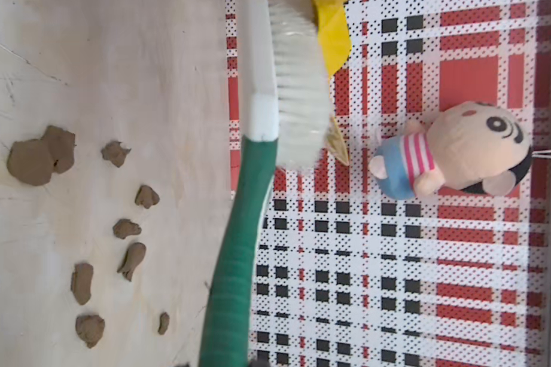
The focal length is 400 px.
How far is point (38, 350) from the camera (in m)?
0.243
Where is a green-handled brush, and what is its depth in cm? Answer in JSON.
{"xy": [283, 83], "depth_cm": 12.6}
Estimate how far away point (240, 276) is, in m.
0.095
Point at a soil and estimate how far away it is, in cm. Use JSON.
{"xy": [29, 161], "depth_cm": 22.7}
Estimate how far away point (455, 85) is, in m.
0.565
